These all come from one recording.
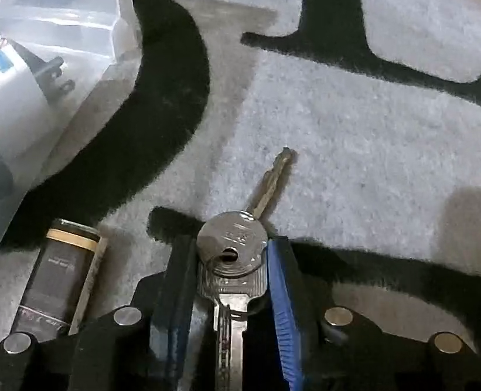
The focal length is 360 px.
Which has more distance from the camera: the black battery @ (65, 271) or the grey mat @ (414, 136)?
The grey mat.
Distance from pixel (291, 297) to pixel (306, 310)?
0.6 cm.
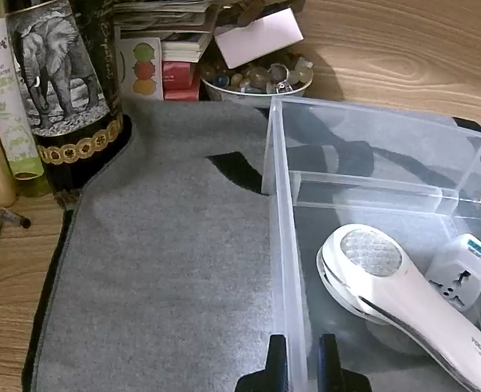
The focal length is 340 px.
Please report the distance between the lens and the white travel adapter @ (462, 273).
16.4 cm.
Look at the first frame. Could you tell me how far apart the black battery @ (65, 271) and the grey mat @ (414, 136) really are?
16.0 cm.
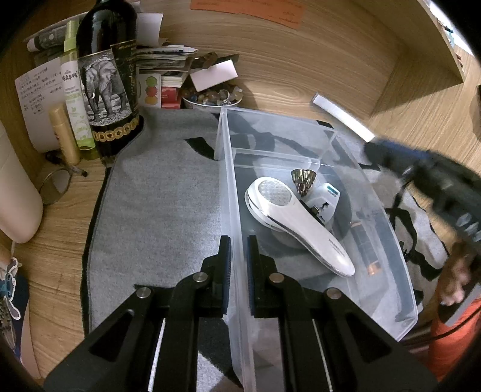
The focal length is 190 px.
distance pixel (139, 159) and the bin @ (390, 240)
30.1 cm.
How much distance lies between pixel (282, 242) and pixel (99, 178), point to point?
24.6 cm.
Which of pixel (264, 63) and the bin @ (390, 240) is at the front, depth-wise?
The bin @ (390, 240).
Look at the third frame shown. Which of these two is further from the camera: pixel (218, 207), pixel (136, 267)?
Pixel (218, 207).
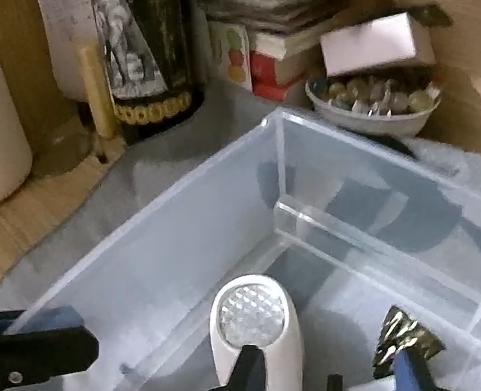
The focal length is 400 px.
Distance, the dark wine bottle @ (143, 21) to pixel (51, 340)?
20.7 cm.
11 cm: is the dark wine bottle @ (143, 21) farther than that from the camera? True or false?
True.
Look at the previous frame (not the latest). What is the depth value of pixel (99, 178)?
19.8 cm.
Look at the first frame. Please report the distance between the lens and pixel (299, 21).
19.5 cm.
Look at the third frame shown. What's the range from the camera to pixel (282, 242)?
18.6 cm.
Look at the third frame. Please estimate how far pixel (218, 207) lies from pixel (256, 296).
13.9 cm.
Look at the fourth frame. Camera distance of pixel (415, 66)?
29.6 cm.
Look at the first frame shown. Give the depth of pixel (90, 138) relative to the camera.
14.7 cm.
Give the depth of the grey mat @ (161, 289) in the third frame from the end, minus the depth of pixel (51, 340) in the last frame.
6.3 cm.
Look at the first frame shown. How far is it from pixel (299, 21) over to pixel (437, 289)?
16.3 cm.
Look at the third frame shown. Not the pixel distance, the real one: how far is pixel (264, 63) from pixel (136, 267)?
39.8 cm.
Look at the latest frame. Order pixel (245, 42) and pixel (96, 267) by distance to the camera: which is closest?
Pixel (96, 267).
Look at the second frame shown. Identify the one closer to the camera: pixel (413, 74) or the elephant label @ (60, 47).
The elephant label @ (60, 47).
